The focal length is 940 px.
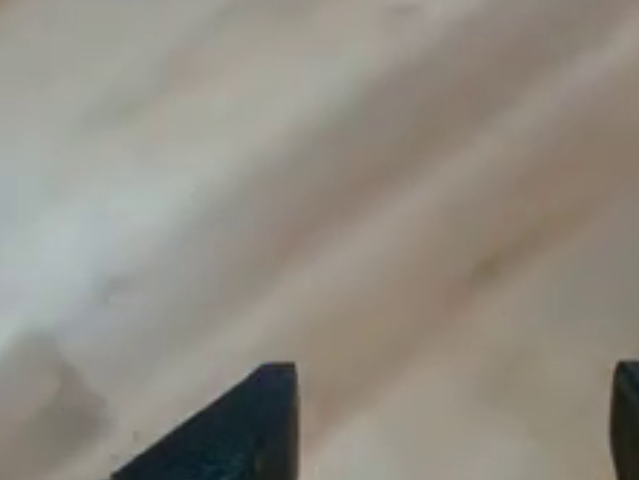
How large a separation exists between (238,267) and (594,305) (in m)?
0.126

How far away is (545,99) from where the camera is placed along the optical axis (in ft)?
1.117

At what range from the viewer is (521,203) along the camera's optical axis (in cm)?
33.2

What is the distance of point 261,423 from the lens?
0.088 meters

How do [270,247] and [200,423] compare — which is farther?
[270,247]

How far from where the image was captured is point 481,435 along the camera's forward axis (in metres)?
0.314

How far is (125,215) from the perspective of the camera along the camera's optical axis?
12.35 inches

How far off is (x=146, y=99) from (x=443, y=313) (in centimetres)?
12.5

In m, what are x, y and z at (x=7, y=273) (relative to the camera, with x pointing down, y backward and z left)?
(0.011, -0.305, 0.100)

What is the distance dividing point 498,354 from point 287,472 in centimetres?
23.6

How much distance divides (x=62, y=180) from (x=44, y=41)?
4.9 centimetres

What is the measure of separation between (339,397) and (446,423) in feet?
0.123

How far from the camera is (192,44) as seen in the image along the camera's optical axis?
0.328 m

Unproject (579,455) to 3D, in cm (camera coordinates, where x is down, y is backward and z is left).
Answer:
(7.4, -31.6, -9.0)

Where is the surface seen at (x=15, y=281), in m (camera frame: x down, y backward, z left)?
(0.013, -0.305, 0.097)

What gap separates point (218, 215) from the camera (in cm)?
31.8

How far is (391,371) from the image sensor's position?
1.032ft

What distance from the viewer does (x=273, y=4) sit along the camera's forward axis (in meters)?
0.335

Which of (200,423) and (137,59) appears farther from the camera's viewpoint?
(137,59)

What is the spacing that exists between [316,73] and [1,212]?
116 mm
